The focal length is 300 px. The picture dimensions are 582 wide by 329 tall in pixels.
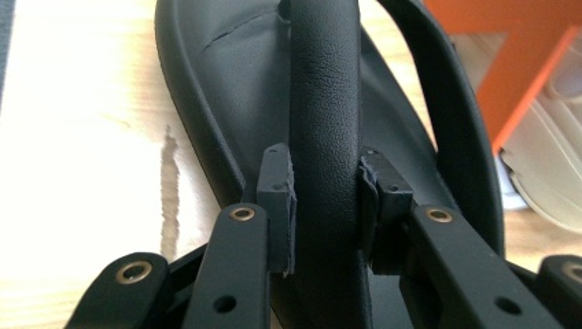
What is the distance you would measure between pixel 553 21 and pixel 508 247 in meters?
0.142

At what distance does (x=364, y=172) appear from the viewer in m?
0.088

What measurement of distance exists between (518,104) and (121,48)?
0.757 ft

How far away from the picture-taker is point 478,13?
0.631 feet

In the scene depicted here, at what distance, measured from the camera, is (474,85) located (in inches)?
8.40

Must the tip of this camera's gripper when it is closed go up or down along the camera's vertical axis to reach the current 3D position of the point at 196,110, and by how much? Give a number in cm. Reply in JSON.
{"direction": "up", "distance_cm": 2.2}

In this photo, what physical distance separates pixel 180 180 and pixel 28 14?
0.120 metres

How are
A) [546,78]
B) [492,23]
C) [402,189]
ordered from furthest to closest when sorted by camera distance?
[492,23] > [546,78] > [402,189]

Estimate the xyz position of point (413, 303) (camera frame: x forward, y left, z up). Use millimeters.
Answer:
(69, -29, -33)

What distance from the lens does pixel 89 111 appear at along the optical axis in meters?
0.152

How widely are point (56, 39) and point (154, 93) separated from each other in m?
0.057

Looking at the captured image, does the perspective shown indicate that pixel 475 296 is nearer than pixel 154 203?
Yes

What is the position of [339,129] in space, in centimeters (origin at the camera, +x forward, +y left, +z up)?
(8.7, -1.4, 1.0)

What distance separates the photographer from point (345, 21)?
88 mm

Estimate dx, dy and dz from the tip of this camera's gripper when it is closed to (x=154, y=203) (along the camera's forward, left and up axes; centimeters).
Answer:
(3.7, 7.8, -1.8)

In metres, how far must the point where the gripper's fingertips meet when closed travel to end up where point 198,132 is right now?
0.047

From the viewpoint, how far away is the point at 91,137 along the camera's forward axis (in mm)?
149

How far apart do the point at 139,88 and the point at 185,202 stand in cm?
6.9

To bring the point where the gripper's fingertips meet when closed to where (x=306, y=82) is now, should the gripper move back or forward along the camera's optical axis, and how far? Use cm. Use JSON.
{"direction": "back", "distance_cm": 2.4}

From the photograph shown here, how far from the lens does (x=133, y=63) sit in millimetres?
166

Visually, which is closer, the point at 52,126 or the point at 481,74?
the point at 52,126

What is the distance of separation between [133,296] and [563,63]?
237 millimetres

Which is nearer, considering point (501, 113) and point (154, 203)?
point (154, 203)

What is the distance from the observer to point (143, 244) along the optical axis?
5.59 inches

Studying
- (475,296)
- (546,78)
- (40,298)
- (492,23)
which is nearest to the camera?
(475,296)

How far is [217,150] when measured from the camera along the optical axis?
0.108m

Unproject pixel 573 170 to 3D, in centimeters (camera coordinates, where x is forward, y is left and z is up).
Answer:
(17.5, -16.7, -0.4)
